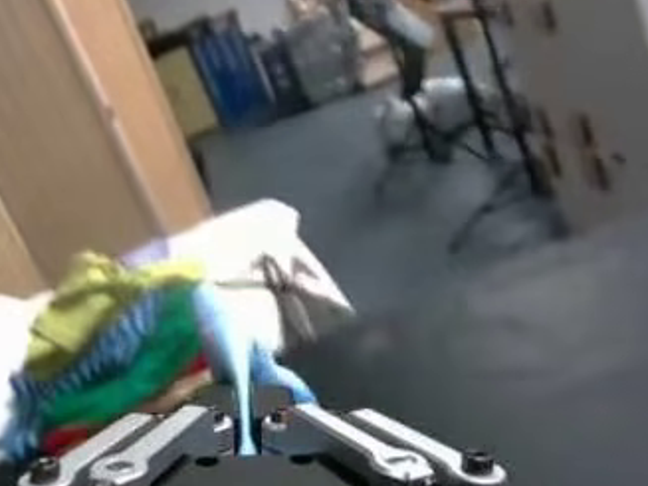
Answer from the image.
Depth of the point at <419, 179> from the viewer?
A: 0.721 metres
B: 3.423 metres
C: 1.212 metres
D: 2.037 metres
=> B
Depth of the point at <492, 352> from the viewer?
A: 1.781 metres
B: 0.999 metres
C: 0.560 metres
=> C
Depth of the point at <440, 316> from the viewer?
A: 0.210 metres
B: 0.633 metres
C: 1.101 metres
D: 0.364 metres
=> B
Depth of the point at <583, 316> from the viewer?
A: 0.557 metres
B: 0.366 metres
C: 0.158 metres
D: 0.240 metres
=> A
